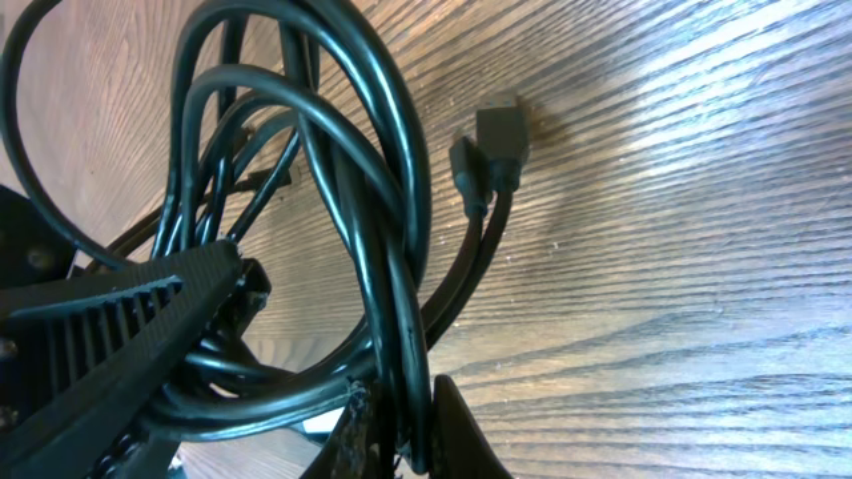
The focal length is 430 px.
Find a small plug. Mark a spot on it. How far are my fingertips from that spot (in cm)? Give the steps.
Where the fingertips would meet: at (421, 395), depth: about 9.5 cm
Small plug: at (501, 121), depth: about 14.3 cm
Forward = object depth - fingertip depth = 14.3 - 9.5 = 4.8 cm
Right of the fingertips: about 2.6 cm
Down from the fingertips: about -7.3 cm
Straight-line distance = sqrt(forward^2 + right^2 + down^2) = sqrt(4.8^2 + 2.6^2 + (-7.3)^2) = 9.1 cm
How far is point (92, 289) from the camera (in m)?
0.120
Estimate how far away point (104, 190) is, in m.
0.554
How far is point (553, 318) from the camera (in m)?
0.172
